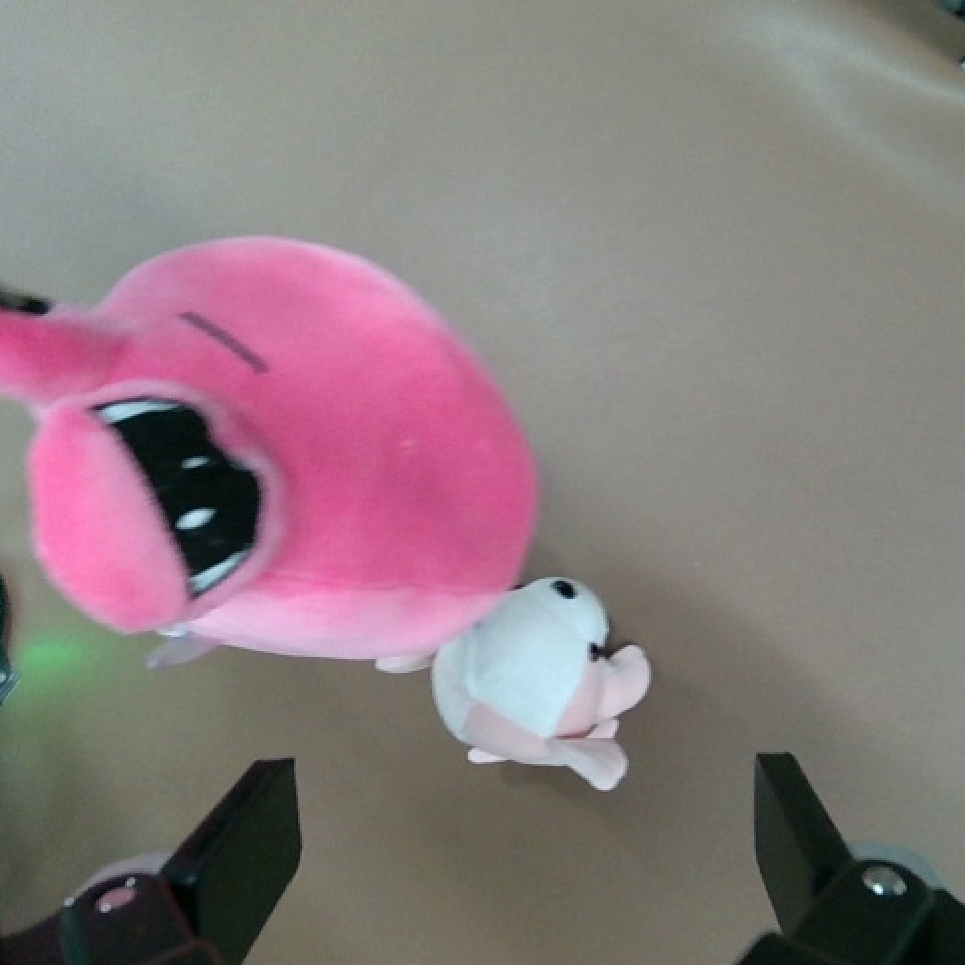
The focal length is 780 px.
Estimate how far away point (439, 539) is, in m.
0.233
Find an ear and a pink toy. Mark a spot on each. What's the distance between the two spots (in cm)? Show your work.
Ear: at (35, 360), depth ≈ 19.2 cm
Pink toy: at (280, 467), depth ≈ 20.1 cm
Difference across the image ≈ 6.4 cm
Depth difference = 20.1 − 19.2 = 0.9 cm
Total distance = √(difference across the image² + depth difference²) = √(6.4² + 0.9²) = 6.5 cm
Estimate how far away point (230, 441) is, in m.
0.190
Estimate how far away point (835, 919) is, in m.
0.096
